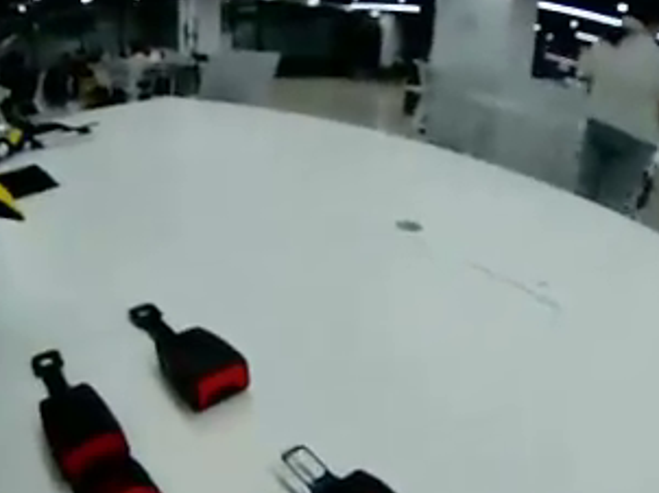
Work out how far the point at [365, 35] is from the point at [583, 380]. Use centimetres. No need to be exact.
About 610 centimetres

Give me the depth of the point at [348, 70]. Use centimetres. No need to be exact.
About 590 centimetres

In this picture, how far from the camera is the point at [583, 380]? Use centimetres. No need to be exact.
About 39 centimetres

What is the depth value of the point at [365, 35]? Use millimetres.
About 5716 millimetres

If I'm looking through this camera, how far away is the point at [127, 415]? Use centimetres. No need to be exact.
About 30 centimetres

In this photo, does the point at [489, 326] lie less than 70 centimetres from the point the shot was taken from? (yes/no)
Yes

